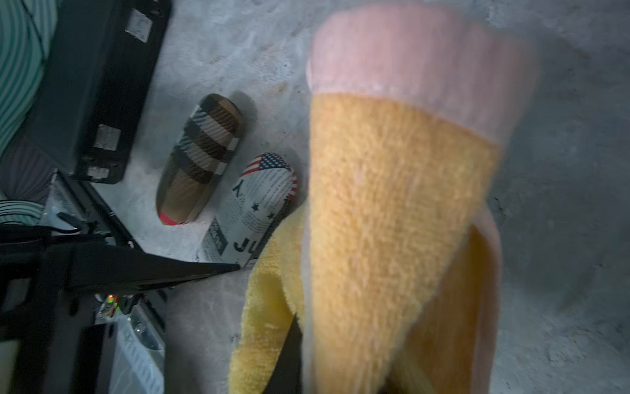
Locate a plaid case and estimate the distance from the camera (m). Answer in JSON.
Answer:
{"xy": [201, 153], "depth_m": 0.246}

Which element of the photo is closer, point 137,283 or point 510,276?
point 137,283

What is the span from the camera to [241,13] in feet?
0.97

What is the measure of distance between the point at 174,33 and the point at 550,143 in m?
0.49

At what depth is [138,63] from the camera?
34.1cm

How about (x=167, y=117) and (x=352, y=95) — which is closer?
(x=352, y=95)

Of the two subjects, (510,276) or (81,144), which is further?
(81,144)

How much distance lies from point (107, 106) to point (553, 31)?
1.687 feet

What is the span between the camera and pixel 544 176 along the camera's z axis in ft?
0.50

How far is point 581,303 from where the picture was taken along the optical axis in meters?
0.14

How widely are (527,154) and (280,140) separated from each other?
214 mm

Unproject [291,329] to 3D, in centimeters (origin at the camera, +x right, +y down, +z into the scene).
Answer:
(-0.9, 4.2, 7.4)

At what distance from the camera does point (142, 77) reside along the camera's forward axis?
349 mm

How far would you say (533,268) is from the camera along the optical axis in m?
0.15

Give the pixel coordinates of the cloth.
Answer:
(391, 211)

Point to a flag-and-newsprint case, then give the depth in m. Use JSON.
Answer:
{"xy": [259, 201], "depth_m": 0.205}

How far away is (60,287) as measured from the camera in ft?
0.32

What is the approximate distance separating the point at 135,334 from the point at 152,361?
49 mm

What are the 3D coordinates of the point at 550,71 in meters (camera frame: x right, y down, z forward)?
(0.165, -0.083, 0.158)

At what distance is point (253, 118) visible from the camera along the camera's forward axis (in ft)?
0.88
